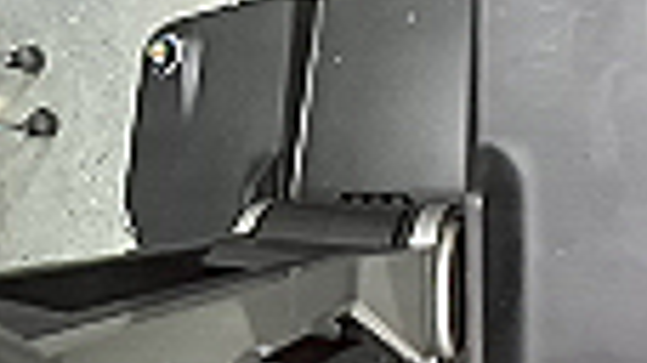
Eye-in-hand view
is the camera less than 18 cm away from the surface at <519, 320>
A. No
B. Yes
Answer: A
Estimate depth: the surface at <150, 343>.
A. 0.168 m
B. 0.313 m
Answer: A
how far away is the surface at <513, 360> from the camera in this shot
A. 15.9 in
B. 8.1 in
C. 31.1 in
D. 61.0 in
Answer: A
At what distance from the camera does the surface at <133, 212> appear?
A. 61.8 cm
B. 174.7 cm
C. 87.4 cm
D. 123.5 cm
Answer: A
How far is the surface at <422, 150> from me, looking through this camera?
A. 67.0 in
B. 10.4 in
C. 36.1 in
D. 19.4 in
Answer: D
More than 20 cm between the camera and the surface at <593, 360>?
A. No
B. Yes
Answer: B
